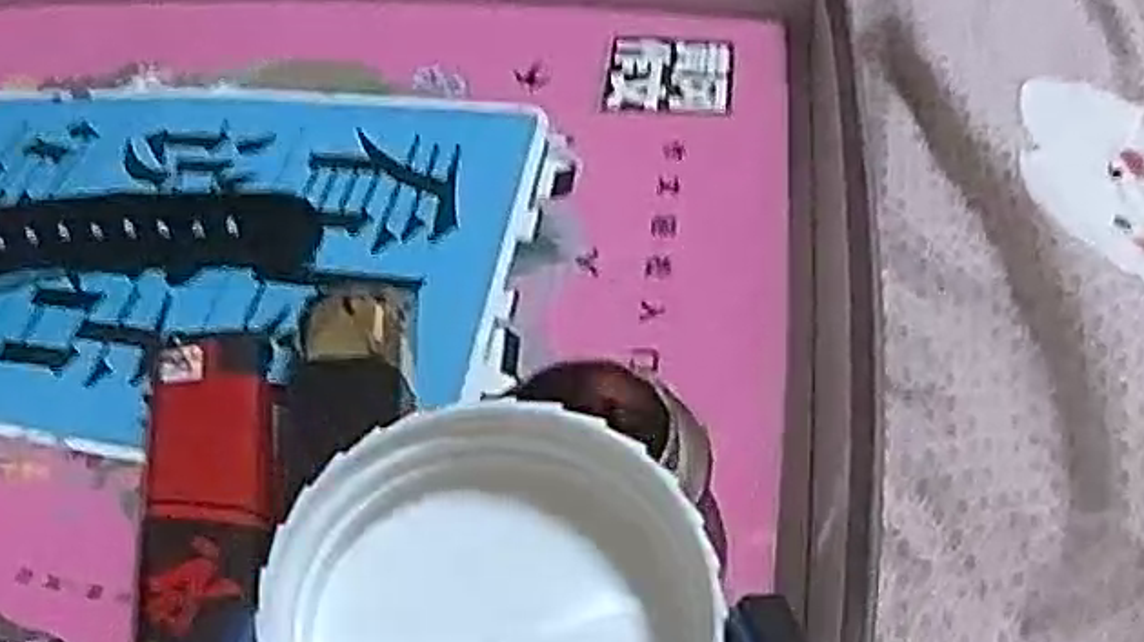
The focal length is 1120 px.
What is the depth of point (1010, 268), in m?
0.23
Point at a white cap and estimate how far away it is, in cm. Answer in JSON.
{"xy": [493, 595], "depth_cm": 12.2}
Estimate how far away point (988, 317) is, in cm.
22.1
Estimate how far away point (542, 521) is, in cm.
12.5
